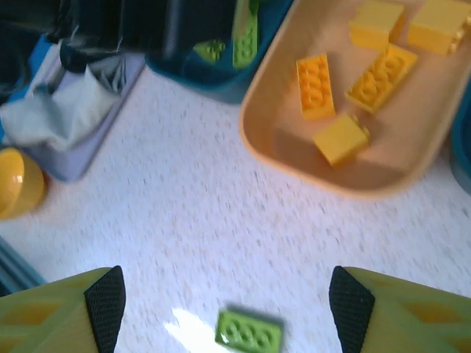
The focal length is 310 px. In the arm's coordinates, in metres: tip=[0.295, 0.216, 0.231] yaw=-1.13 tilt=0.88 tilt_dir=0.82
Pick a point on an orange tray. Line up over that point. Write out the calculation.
Orange tray: pixel (409, 128)
Going straight down, the gripper lands at: (326, 277)
Gap right in the picture ≈ 0.092 m
Gap up in the picture ≈ 0.129 m
Picture right, in the arm's axes = (cos(yaw), sin(yaw)) = (cos(-1.13), sin(-1.13)) = (0.427, -0.904)
Picture up, in the arm's axes = (-sin(yaw), cos(yaw)) = (0.904, 0.427)
Move = gap right × picture right + gap up × picture up = 0.092 × (0.427, -0.904) + 0.129 × (0.904, 0.427) = (0.156, -0.028) m
New position = tip + move = (0.295, 0.216) + (0.156, -0.028) = (0.451, 0.188) m
Length of the move = √(0.156² + (-0.028)²) = 0.158 m
Lined up before moving (within 0.02 m)? 0.158 ≥ 0.02, so no
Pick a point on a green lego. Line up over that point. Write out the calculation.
Green lego: pixel (240, 333)
Going straight down, the gripper lands at: (326, 277)
Gap right in the picture ≈ -0.082 m
Gap up in the picture ≈ -0.051 m
Picture right, in the arm's axes = (cos(yaw), sin(yaw)) = (cos(-1.13), sin(-1.13)) = (0.427, -0.904)
Picture up, in the arm's axes = (-sin(yaw), cos(yaw)) = (0.904, 0.427)
Move = gap right × picture right + gap up × picture up = -0.082 × (0.427, -0.904) + (-0.051) × (0.904, 0.427) = (-0.081, 0.052) m
New position = tip + move = (0.295, 0.216) + (-0.081, 0.052) = (0.214, 0.268) m
Length of the move = √((-0.081)² + 0.052²) = 0.096 m
Lined up before moving (within 0.02 m)? 0.096 ≥ 0.02, so no
